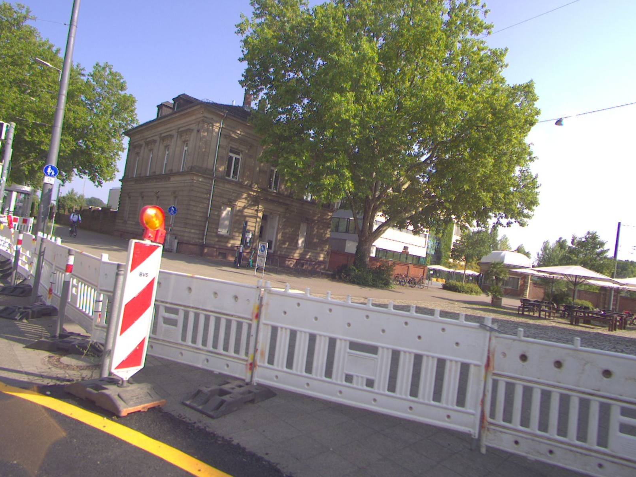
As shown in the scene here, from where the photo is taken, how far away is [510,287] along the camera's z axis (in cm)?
4292

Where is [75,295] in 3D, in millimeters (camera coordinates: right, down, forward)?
(-3303, 759, 5580)

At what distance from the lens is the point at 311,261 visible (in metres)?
33.9

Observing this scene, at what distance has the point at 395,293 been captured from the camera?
971 inches

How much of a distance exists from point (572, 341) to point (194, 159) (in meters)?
24.3

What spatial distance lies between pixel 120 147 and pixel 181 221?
23.2 m

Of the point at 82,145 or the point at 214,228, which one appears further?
the point at 82,145

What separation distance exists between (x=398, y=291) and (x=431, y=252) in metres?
47.6

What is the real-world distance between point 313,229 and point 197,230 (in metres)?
10.3

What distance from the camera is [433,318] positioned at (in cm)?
1263

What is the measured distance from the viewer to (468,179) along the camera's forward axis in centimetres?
2616

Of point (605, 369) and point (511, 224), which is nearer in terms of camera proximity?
point (605, 369)

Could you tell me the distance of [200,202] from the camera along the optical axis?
27174mm

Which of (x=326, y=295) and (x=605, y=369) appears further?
(x=326, y=295)

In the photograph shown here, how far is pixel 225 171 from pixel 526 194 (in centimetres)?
2058

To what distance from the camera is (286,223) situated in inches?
1257

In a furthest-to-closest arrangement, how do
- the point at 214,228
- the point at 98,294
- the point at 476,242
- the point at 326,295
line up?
the point at 476,242, the point at 214,228, the point at 326,295, the point at 98,294

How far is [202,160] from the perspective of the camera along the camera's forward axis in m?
27.1

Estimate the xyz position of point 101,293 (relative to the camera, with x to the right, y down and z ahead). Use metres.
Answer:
(-2.50, 0.62, 4.70)

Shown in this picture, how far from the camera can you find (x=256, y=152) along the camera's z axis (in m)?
29.9

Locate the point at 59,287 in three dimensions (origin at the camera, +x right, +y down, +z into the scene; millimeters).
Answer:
(-3855, 712, 6118)

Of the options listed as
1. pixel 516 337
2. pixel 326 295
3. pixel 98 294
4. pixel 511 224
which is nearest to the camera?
pixel 98 294

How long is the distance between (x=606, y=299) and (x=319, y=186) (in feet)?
135
